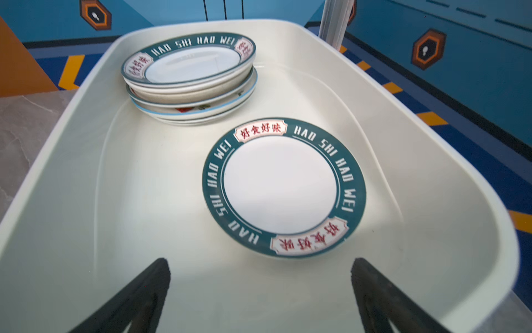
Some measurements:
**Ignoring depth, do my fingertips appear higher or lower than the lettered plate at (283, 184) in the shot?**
The fingertips are lower in the shot.

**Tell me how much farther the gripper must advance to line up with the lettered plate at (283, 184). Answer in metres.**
0.13 metres ahead.

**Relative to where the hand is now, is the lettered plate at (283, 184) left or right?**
Right, that's it.

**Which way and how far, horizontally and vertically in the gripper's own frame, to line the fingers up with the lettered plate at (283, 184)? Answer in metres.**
Move the gripper 0.03 metres right and 0.04 metres down.

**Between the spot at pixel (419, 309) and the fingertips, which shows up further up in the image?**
The fingertips are further up in the image.

